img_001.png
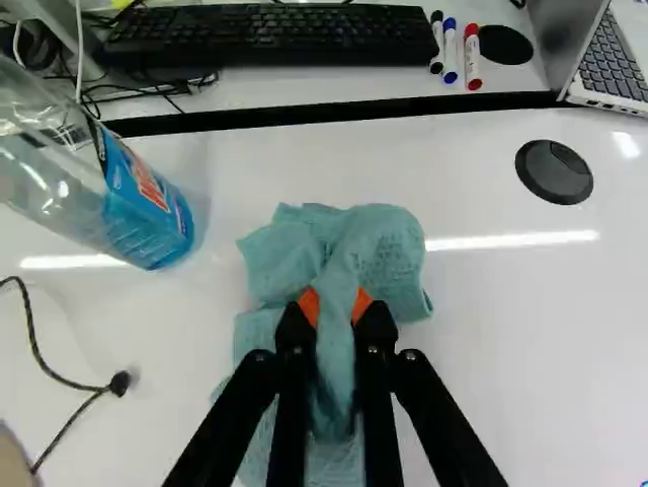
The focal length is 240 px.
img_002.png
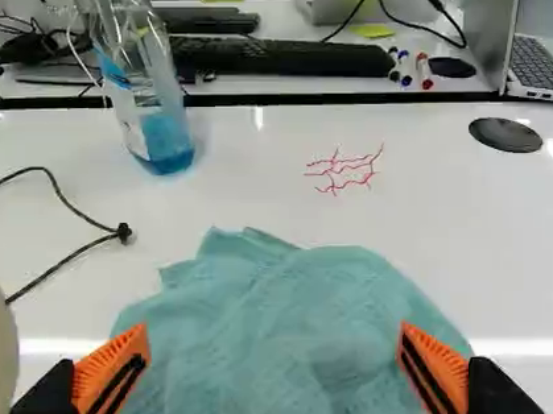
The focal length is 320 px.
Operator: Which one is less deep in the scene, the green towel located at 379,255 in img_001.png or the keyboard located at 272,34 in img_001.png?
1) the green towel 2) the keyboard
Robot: 1
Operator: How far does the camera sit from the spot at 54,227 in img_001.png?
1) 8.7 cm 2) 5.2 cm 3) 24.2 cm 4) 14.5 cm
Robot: 4
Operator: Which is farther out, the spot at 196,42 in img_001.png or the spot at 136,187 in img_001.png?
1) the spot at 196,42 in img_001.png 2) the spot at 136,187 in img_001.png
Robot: 1
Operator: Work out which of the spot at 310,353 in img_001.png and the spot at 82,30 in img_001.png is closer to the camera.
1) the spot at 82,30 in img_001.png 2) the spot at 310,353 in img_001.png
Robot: 2
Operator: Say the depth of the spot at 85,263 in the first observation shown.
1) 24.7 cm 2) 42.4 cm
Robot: 1
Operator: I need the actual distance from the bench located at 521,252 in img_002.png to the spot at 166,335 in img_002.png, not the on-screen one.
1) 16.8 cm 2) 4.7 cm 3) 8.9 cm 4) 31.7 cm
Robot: 4
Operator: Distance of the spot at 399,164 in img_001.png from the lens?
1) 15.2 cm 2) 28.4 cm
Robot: 2
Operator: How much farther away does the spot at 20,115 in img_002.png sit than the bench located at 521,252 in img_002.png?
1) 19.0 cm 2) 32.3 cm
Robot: 1
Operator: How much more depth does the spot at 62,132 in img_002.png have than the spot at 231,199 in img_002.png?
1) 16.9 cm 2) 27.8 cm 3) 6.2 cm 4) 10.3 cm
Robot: 4
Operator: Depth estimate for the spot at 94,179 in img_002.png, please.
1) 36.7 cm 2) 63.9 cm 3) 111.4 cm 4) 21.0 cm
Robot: 1
